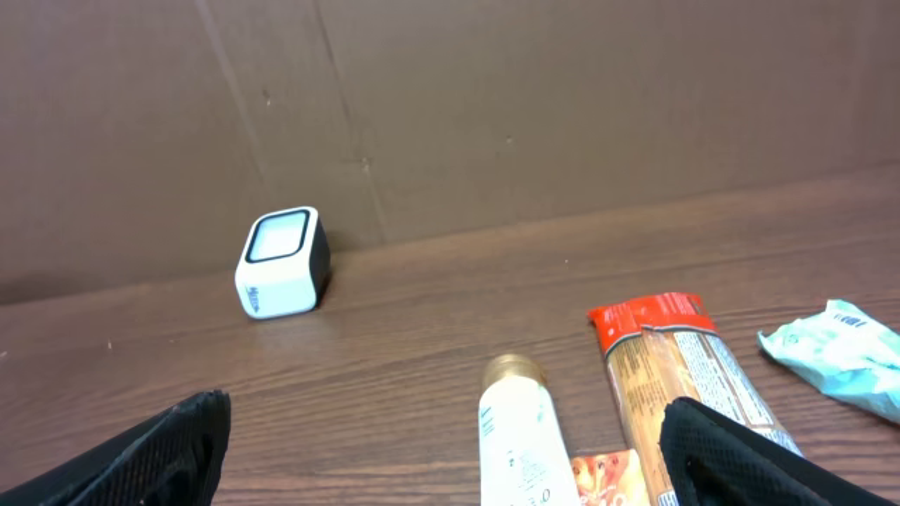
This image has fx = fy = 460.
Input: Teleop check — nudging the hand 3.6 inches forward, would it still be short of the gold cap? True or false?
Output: True.
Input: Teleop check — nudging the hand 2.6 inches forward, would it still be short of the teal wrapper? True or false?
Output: True.
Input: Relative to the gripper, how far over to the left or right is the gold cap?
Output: Right 1.6 inches.
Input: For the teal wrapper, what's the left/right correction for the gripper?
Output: Right 9.6 inches.
